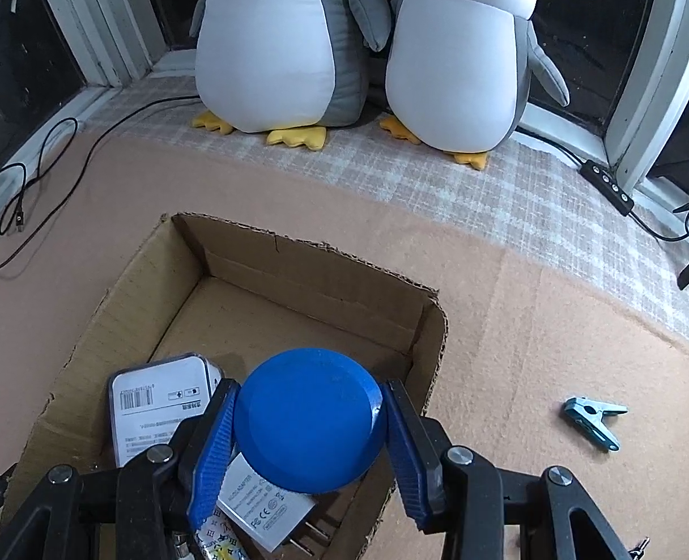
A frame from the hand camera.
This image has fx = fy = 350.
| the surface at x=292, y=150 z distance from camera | 30.5 cm |
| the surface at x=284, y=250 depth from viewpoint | 17.9 cm |
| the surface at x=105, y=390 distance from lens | 16.8 cm |
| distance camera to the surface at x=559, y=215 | 26.4 cm |
